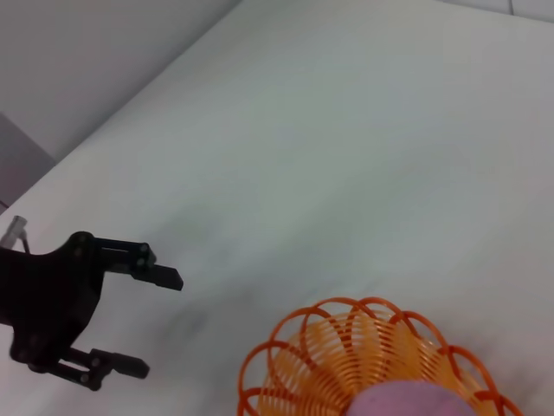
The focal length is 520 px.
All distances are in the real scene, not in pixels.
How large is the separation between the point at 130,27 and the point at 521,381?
0.625 m

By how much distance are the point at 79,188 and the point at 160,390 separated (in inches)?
12.97

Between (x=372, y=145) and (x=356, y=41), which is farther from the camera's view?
(x=356, y=41)

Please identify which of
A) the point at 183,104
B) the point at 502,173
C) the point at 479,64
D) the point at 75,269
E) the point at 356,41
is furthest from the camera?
the point at 183,104

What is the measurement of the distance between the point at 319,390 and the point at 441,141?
21.4 centimetres

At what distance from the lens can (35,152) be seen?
72.3 centimetres

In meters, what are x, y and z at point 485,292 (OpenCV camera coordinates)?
(0.123, 0.050, 0.320)

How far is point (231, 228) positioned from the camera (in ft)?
1.516

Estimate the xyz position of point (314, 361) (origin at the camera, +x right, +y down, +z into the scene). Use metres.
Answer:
(0.019, 0.092, 0.319)

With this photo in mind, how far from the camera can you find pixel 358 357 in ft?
1.025

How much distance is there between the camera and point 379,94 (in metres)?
0.481

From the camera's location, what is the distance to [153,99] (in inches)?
27.10

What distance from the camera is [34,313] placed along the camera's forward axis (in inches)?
12.42

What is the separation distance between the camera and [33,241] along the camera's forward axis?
1.990ft

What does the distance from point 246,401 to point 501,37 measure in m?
0.363

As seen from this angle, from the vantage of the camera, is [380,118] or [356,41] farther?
[356,41]

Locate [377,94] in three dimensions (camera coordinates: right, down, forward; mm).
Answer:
(87, -105, 481)

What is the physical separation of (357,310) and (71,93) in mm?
548

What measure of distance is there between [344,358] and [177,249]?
0.218m

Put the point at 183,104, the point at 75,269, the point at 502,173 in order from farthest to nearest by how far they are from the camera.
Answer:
1. the point at 183,104
2. the point at 502,173
3. the point at 75,269

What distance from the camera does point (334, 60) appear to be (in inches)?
21.59

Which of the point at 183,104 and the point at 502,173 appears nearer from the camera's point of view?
the point at 502,173

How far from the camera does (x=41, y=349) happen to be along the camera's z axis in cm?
30.5
